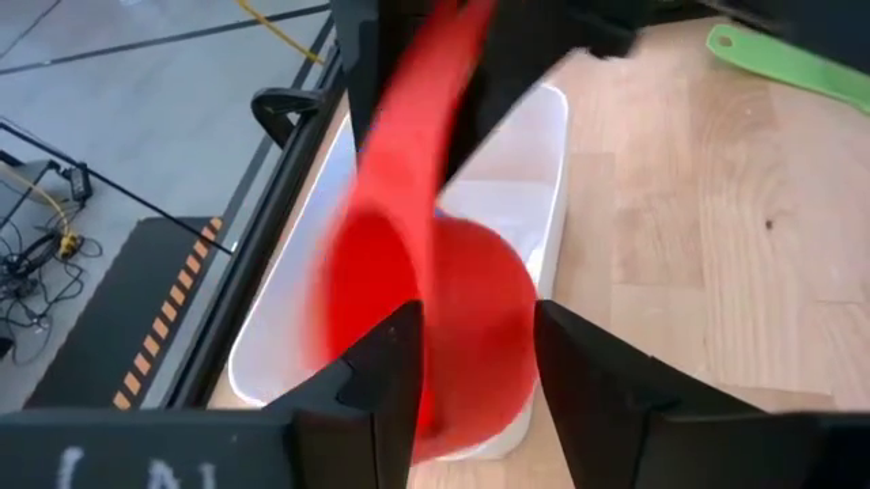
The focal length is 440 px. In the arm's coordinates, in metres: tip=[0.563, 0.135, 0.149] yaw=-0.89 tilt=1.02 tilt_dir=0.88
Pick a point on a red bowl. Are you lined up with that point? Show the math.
Red bowl: pixel (468, 326)
Spot straight below the gripper: (479, 325)
Error right in the picture ≈ -0.002 m
Error up in the picture ≈ -0.004 m
Picture right, in the arm's axes = (cos(yaw), sin(yaw)) = (cos(-0.89), sin(-0.89)) = (0.629, -0.777)
Picture up, in the arm's axes = (-sin(yaw), cos(yaw)) = (0.777, 0.629)
Move = error right × picture right + error up × picture up = -0.002 × (0.629, -0.777) + (-0.004) × (0.777, 0.629) = (-0.004, -0.001) m
Goal = tip + move = (0.563, 0.135) + (-0.004, -0.001) = (0.559, 0.134) m
Length of the move = √((-0.004)² + (-0.001)²) = 0.004 m
Lined up (within 0.02 m)? 0.004 < 0.02, so yes
